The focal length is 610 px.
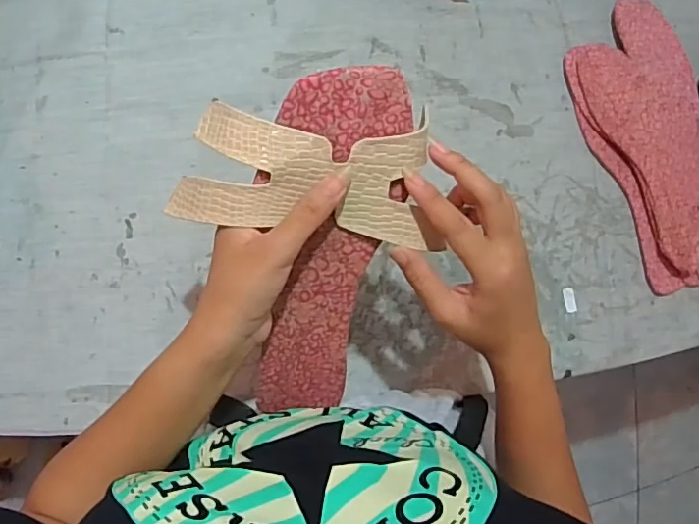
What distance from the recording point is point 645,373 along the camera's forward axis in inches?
51.27

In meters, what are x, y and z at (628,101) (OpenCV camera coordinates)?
(0.299, -0.157, 0.570)

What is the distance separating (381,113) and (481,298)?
4.78 inches

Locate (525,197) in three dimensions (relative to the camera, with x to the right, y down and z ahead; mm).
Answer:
(173, -59, 573)

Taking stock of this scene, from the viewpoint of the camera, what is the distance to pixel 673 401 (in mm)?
1324

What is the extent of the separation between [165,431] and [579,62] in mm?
526

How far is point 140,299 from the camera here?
0.530 m

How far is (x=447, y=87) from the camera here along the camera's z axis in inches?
23.01

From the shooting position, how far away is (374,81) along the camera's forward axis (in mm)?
306

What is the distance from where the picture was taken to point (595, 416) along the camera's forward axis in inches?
51.69

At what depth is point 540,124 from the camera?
0.583 meters

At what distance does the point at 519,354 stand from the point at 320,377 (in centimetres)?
13.4

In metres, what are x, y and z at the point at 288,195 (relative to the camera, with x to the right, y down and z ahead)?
(-0.033, -0.036, 0.328)

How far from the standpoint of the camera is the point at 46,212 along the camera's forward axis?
53.0 centimetres

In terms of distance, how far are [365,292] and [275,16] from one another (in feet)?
0.959

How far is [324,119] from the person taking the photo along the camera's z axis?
12.33 inches

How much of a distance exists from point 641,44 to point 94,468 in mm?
657
